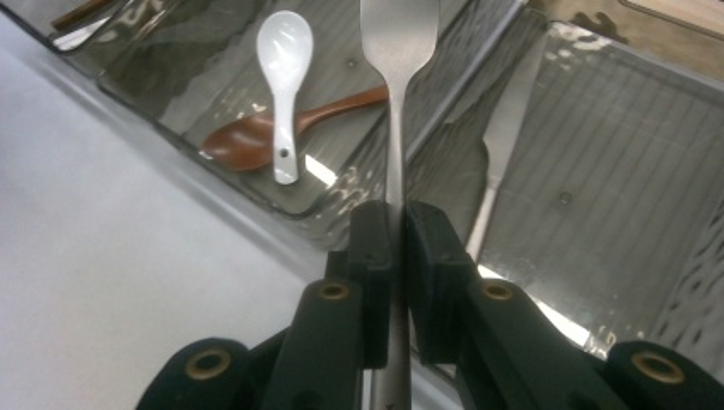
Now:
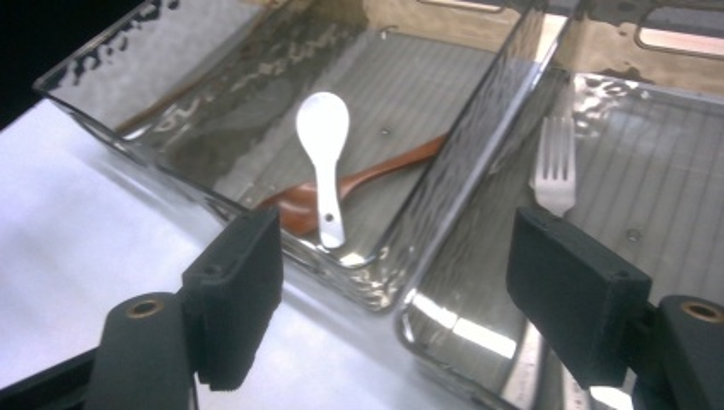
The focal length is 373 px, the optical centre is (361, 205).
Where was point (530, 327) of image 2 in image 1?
hidden
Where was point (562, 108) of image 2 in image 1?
[531, 60]
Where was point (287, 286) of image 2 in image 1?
[239, 215]
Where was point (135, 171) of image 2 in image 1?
[81, 78]
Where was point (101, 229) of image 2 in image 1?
[47, 140]
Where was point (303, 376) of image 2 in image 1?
[250, 300]
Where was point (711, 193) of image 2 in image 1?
[643, 164]
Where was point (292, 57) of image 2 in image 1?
out of view
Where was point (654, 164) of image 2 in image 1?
[603, 130]
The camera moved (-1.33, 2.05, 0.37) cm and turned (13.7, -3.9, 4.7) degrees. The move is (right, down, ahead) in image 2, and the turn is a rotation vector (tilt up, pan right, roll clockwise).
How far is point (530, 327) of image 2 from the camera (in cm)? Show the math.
Match in image 1: hidden, so can't triangulate
Estimated depth ≈ 19.9 cm
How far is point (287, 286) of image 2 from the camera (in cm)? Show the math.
Match in image 1: (239, 215)
Lens distortion: small
Corrected for the turn = (239, 215) rotated by (-13.7, 3.9, -4.7) degrees = (267, 315)
Disparity in y = 315 − 286 = 29 px
Pixels from centre = 315 − 205 = 110 px
Depth = (focal length × move down − pixels from centre × move ahead) ÷ disparity = (373 × 2.05 − 110 × 0.37) ÷ 29 = (764.65 − 40.7) ÷ 29 = 723.95 ÷ 29 = 25.0 cm
